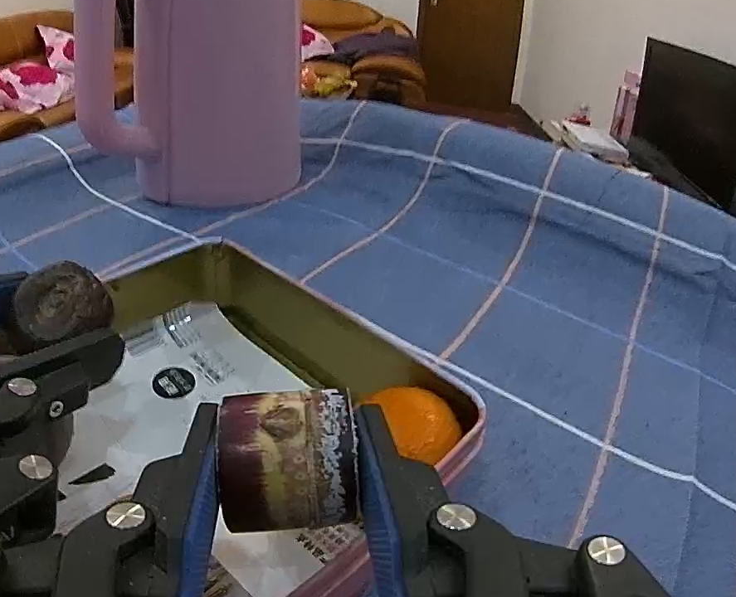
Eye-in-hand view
How much distance separates the camera from the tin tray @ (369,354)? (in inches) Answer: 7.5
What distance is there between the orange @ (411,419) and the tin tray @ (369,354)? (in inches) Answer: 1.5
I'm trying to figure out if the spot at (118,199) or the orange @ (411,419) is closer to the camera. Which? Answer: orange @ (411,419)
please estimate depth for the spot at (601,70)
(in inches) Answer: 96.8
Find which of the spot at (313,376) and the spot at (582,40) lies farther from the camera. Answer: spot at (582,40)
Any idea how far the spot at (70,556) is from the spot at (118,199)? (in inches) Answer: 13.9
Would you say the spot at (569,249) sits under 9 in away from the camera? (yes/no) Answer: No.
